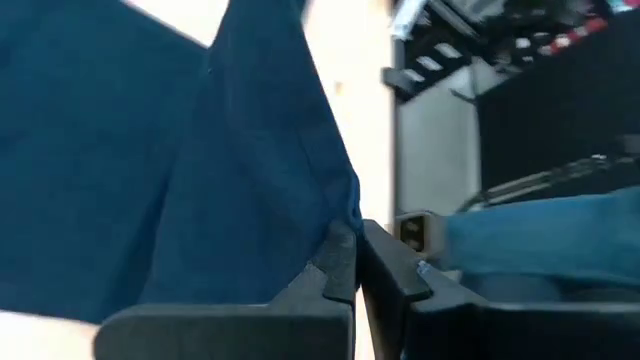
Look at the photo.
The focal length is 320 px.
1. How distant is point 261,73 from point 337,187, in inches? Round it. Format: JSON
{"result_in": 2}
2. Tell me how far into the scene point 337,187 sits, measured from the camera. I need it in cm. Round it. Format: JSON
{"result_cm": 11}
